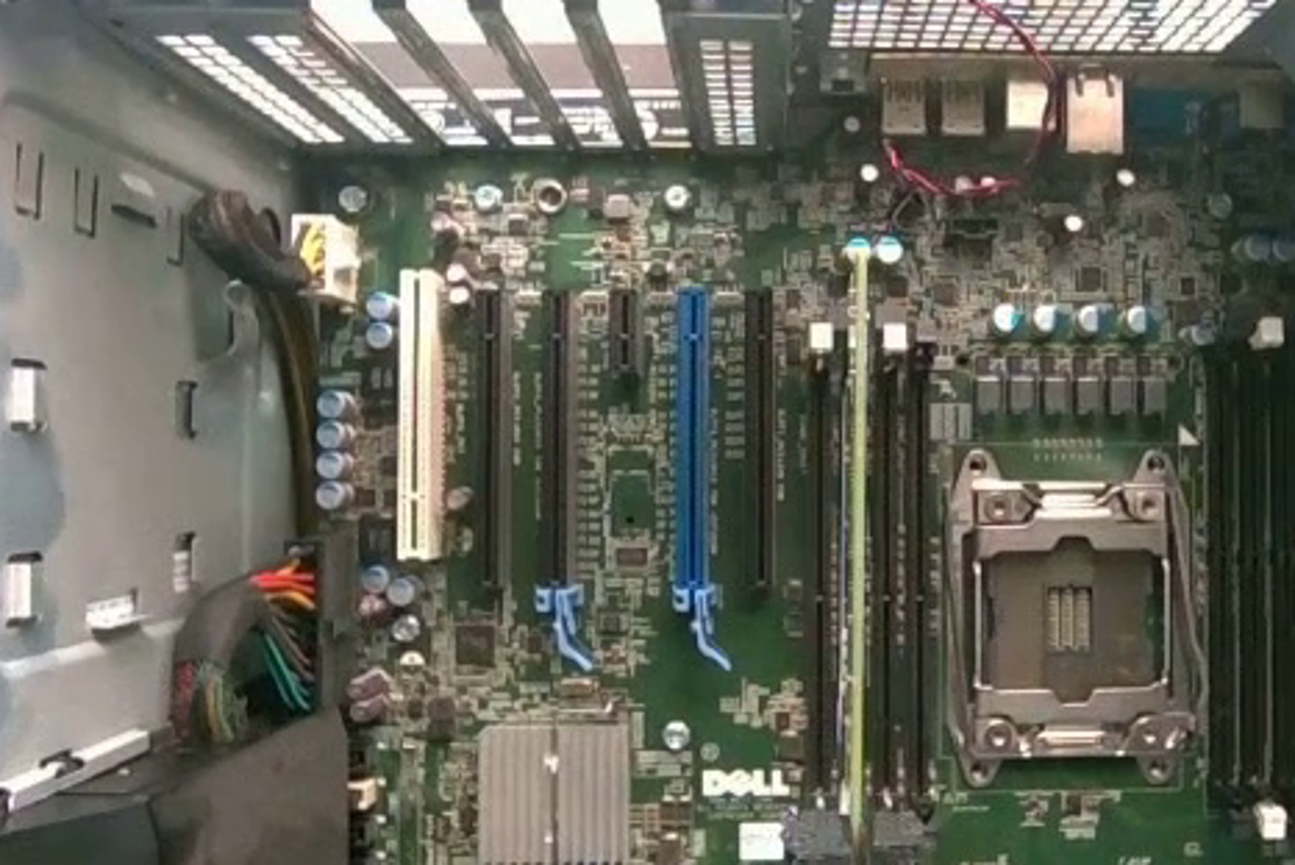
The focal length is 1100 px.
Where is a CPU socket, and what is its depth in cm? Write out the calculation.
Location: (1076, 663)
Opposite edges: (1075, 482), (1075, 757)
Span in pixels = 757 − 482 = 275 px
Physical span ≈ 8.4 cm
Distance = focal length × physical span / span in pixels = 1100 × 8.4 / 275 = 33.6 cm
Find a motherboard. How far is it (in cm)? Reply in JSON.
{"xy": [768, 488], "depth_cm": 33.2}
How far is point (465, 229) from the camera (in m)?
0.338
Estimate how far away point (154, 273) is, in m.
0.261
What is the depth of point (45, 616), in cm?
22.1
